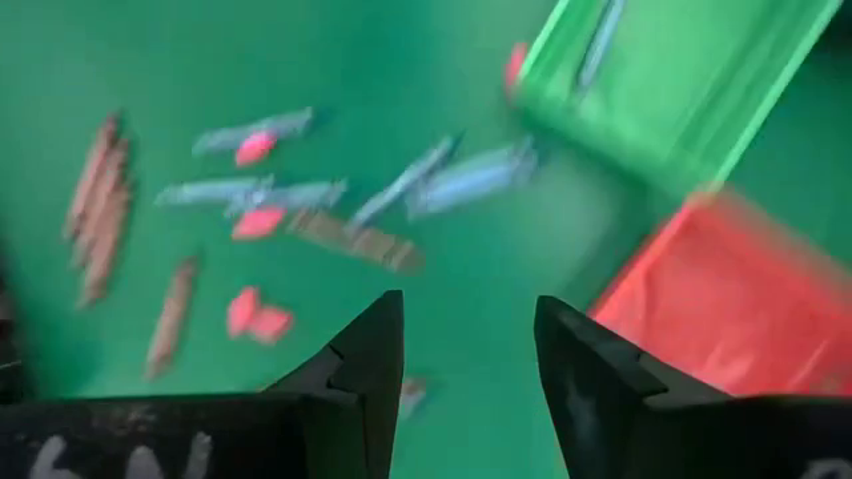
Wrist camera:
Please say whether the red bin at (732, 306) appears left or right of the blue crayon at (601, 39) in the photo.
a. right
b. left
Answer: a
If someone slid the blue crayon at (601, 39) over to the red bin at (732, 306), would it travel up or down in the frame?
a. down
b. up
Answer: a
